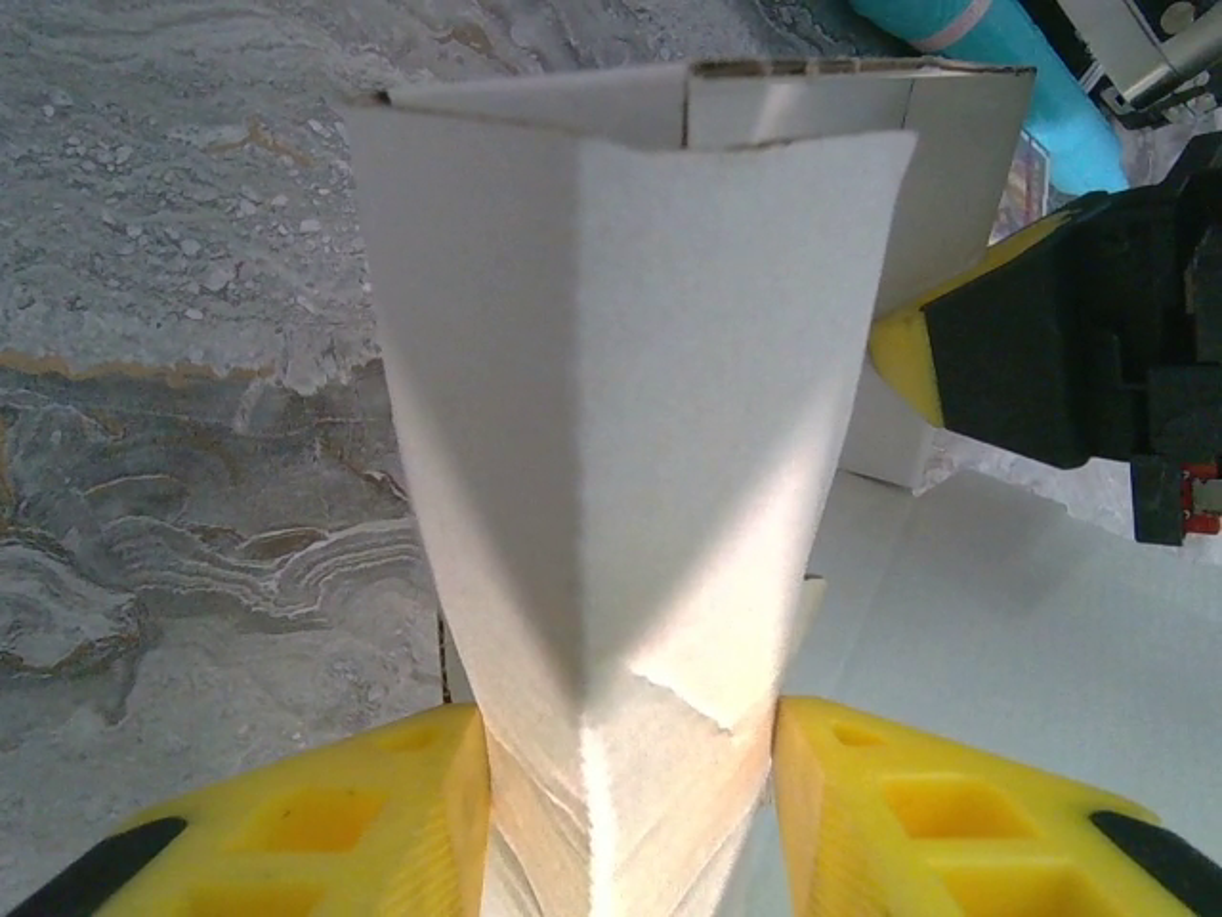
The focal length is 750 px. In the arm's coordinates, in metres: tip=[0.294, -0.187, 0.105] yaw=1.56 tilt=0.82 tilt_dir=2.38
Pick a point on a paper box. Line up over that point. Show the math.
Paper box: pixel (631, 421)
Where the gripper would land: (631, 741)
Gap right in the picture ≈ -0.023 m
Gap up in the picture ≈ 0.033 m
Picture right, in the arm's axes = (cos(yaw), sin(yaw)) = (cos(1.56), sin(1.56)) = (0.011, 1.000)
Picture up, in the arm's axes = (-sin(yaw), cos(yaw)) = (-1.000, 0.011)
Move = gap right * picture right + gap up * picture up = -0.023 * (0.011, 1.000) + 0.033 * (-1.000, 0.011) = (-0.033, -0.023) m
Target = tip + move = (0.294, -0.187) + (-0.033, -0.023) = (0.261, -0.210) m
Length of the move = sqrt((-0.033)^2 + (-0.023)^2) = 0.040 m
Already lined up (within 0.02 m)? 0.040 >= 0.02, so no
